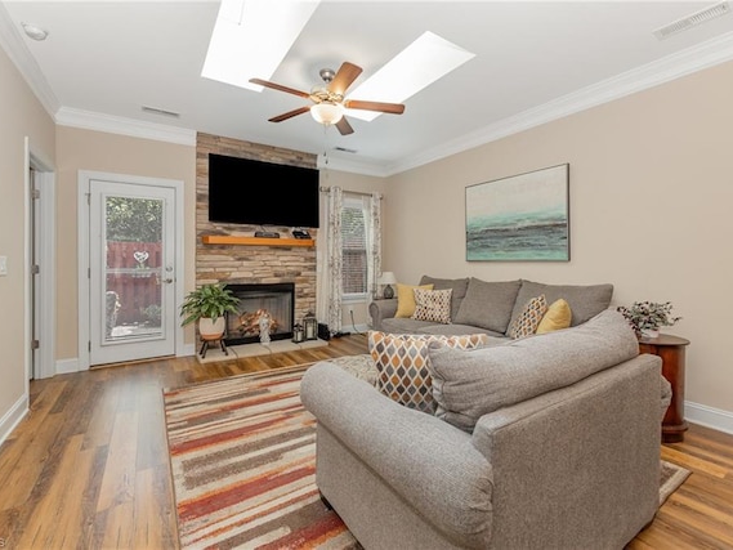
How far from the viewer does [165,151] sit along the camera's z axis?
14.1 ft

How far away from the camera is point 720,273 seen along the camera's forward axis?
262cm

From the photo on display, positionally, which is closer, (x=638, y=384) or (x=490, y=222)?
(x=638, y=384)

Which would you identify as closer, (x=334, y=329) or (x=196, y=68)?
(x=196, y=68)

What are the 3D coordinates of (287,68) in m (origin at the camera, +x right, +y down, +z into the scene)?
(-0.65, -1.69, 2.93)

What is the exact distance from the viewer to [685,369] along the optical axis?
9.25 feet

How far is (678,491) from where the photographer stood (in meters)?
1.92

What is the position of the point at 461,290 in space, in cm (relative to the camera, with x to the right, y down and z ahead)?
(116, 19, 436)

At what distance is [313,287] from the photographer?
5501 mm

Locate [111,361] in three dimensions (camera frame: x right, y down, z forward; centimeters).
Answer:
(-293, 99, 406)

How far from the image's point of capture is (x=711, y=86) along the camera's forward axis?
267 cm

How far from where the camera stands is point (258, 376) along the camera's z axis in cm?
366

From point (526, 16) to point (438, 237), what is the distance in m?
2.97

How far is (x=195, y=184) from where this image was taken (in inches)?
177

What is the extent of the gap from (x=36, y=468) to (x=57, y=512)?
557 millimetres

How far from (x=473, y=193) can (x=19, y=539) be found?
4610 mm

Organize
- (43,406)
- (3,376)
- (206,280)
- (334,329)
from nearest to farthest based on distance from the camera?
(3,376), (43,406), (206,280), (334,329)

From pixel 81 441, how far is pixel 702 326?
4484 millimetres

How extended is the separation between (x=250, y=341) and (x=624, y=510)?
438 centimetres

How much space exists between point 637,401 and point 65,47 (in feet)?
13.8

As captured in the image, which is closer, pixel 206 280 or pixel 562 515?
pixel 562 515

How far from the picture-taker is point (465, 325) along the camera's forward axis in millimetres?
3976

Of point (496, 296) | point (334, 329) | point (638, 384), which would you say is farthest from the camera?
point (334, 329)
